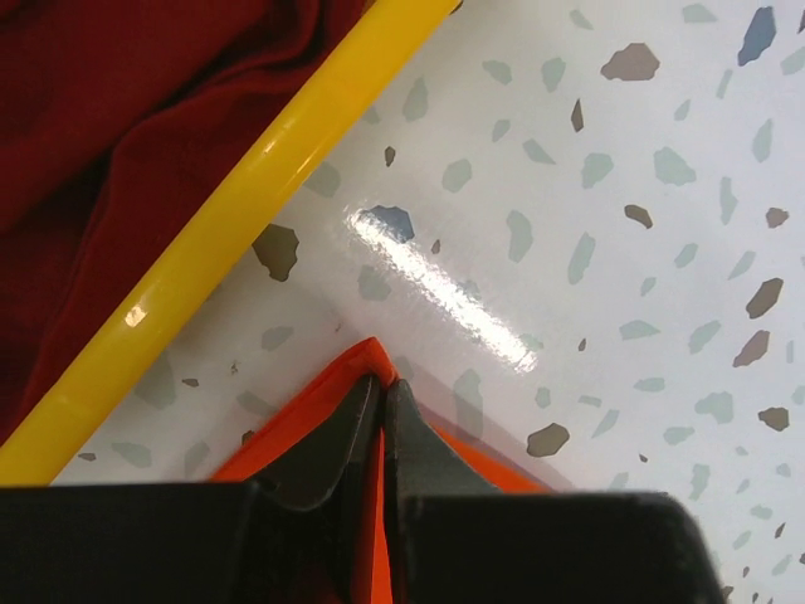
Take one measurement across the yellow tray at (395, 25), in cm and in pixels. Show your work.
Physical span ≈ 1.2 cm
Edges: (195, 214), (242, 254)
Span in the image = √((242 − 195)² + (254 − 214)²) = 62 px
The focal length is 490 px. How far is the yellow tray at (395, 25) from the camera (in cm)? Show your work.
Distance = focal length × physical span ÷ span in the image = 490 × 1.2 ÷ 62 = 9.5 cm
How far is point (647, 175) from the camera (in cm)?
18.3
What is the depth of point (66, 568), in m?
0.03
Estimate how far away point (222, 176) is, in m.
0.12
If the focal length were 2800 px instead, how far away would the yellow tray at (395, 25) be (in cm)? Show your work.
Distance = focal length × physical span ÷ span in the image = 2800 × 1.2 ÷ 62 = 54.2 cm
